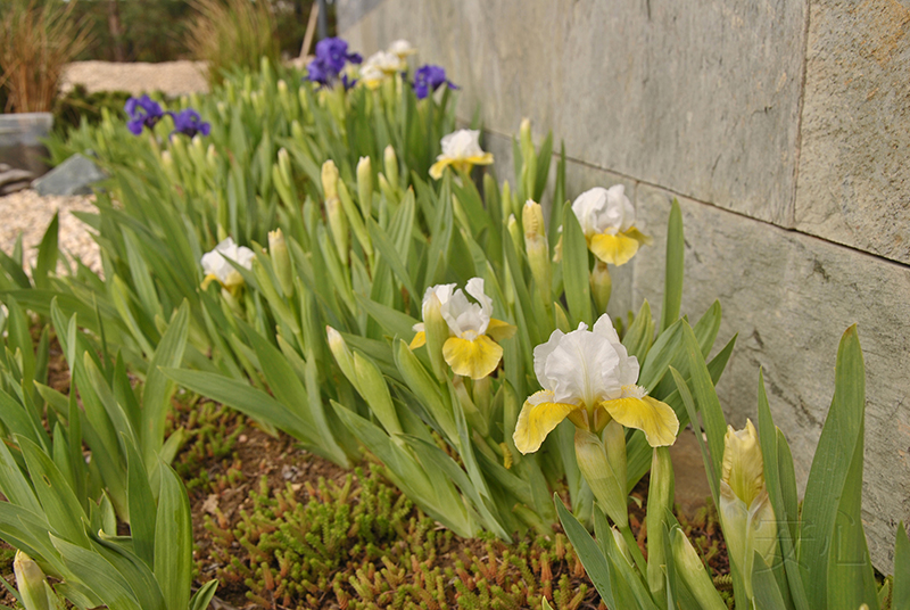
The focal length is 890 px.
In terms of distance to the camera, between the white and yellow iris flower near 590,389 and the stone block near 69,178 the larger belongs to the stone block.
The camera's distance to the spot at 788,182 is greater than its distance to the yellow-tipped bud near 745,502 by 14.9 cm.
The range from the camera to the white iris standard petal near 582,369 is 41.7 cm.
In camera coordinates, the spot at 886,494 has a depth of 50.1 cm.
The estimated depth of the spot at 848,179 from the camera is 49.8 cm.
